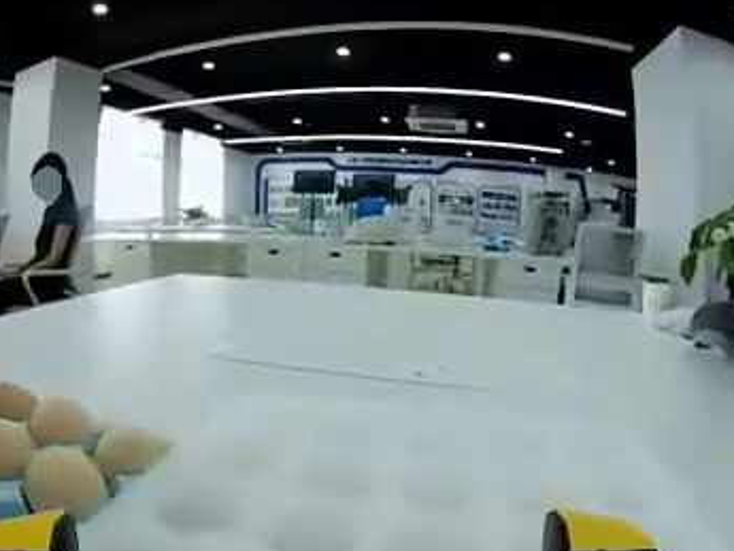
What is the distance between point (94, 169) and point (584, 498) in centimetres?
526.8

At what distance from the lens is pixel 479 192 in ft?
19.456

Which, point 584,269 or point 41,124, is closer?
point 584,269

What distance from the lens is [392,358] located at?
0.537 m

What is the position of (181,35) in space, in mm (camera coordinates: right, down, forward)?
(-1761, -2471, 3782)

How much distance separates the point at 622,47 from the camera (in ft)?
11.131

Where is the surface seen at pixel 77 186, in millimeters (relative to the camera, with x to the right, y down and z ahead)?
(-3014, -1016, 3987)

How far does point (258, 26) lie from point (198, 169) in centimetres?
240.2

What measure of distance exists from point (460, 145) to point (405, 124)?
2.594ft

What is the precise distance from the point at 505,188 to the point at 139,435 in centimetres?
611.9

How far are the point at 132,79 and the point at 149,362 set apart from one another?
589.8cm

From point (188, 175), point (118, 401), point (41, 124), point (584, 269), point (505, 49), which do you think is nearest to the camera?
point (118, 401)

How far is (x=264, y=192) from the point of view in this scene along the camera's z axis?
5.938 metres

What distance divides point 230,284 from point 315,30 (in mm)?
3698

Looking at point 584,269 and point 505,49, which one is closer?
point 584,269

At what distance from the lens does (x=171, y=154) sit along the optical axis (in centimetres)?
544.3

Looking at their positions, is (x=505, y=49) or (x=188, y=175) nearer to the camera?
(x=505, y=49)

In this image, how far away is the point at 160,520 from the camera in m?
0.160

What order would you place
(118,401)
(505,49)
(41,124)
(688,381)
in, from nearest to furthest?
(118,401) < (688,381) < (41,124) < (505,49)

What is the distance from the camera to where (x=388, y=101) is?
18.517ft

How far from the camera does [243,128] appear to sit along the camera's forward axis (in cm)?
572.5

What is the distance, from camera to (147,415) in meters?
0.330

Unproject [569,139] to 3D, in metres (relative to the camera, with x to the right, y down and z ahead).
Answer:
(2.785, -1.873, 5.517)
